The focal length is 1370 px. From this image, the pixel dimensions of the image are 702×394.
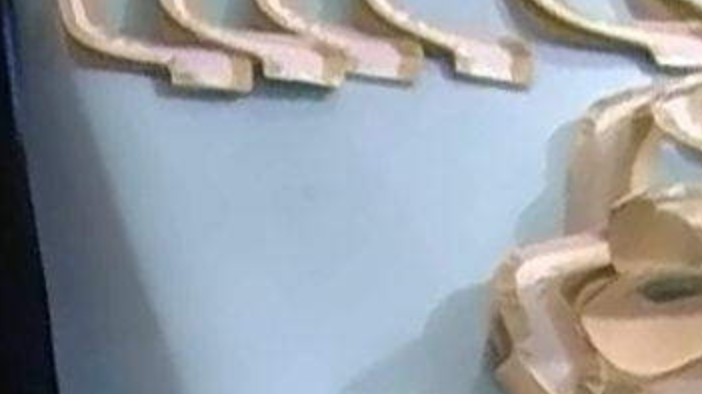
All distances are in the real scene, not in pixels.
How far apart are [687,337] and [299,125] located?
0.723 ft

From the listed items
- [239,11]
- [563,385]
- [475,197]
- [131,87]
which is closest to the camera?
[563,385]

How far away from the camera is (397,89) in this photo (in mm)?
650

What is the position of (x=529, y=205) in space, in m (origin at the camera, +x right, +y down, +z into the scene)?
(0.074, 0.003, 0.577)

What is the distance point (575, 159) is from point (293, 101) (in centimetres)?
13.3

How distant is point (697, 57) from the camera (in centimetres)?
67.9

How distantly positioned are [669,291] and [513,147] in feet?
0.489

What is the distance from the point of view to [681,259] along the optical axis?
18.37 inches

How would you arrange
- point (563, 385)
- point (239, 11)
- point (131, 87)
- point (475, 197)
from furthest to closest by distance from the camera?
point (239, 11)
point (131, 87)
point (475, 197)
point (563, 385)

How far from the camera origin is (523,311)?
1.565ft

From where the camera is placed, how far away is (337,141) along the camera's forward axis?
0.609 metres

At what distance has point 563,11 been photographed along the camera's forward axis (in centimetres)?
72.0

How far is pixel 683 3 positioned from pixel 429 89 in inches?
5.93

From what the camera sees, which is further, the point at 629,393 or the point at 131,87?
the point at 131,87

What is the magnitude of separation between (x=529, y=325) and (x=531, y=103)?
0.195 metres

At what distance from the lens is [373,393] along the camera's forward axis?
474 millimetres

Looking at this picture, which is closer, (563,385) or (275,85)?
(563,385)

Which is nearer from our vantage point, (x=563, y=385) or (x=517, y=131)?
(x=563, y=385)

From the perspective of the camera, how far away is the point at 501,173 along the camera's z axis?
58.8 cm

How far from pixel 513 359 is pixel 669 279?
0.194 ft

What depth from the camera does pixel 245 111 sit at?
63.2 cm

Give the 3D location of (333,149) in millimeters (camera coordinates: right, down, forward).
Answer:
(-8, -21, 602)

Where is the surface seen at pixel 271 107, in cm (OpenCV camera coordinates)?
(-3.7, -4.2, 63.5)
